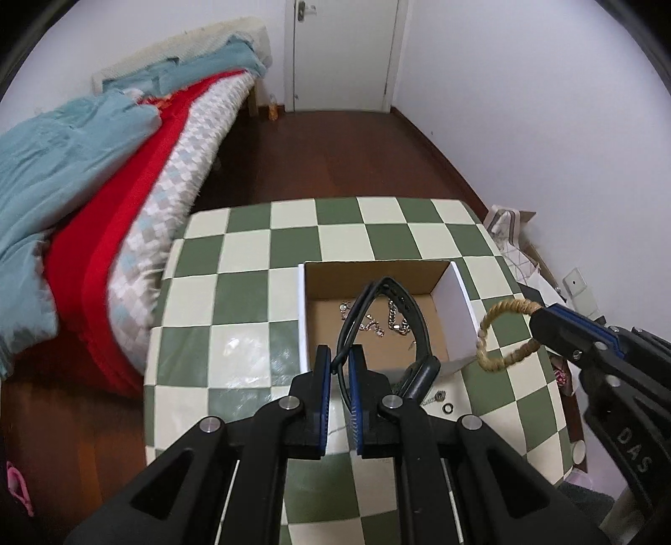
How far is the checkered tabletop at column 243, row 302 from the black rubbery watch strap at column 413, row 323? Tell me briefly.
About 247 millimetres, straight-line.
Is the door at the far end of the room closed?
Yes, it is closed.
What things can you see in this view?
A bed with bedding, a door, a table, a box, silver chains, a black loop, a rope ring and gripper jaws.
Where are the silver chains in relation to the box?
The silver chains are inside the open box.
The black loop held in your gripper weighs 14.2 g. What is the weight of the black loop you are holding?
14.2 g
